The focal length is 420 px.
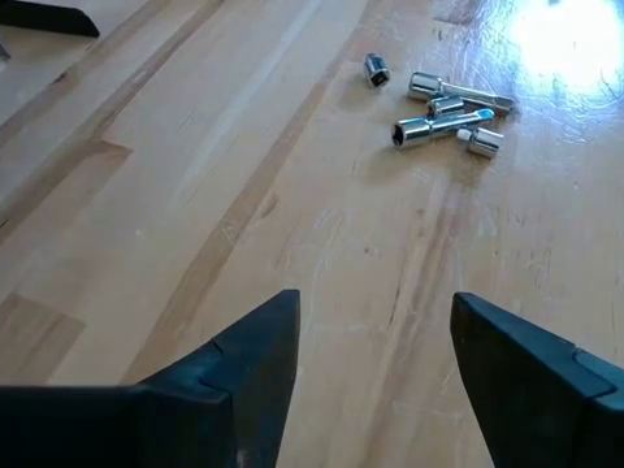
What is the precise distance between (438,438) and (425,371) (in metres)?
0.028

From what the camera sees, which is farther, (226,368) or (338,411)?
(338,411)

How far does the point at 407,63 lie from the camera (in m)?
0.315

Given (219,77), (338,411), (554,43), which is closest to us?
(338,411)

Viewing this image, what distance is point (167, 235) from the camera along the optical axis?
0.226 meters

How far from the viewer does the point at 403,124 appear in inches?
10.09

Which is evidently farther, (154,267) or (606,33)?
(606,33)

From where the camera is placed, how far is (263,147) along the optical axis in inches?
10.37

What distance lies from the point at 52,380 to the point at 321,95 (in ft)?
0.742

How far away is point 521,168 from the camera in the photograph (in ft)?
0.843

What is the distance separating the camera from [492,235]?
228 mm

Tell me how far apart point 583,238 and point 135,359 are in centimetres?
23.9

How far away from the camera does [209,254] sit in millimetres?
220

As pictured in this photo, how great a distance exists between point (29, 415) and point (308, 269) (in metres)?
0.181

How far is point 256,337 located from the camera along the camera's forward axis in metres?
0.077

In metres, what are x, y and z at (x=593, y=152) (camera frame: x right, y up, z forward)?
(0.183, 0.053, 0.266)

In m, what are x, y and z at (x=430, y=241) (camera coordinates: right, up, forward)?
(0.065, -0.004, 0.226)

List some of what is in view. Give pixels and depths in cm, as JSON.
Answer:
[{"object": "cluster mid-table", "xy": [446, 116], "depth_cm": 26.5}]
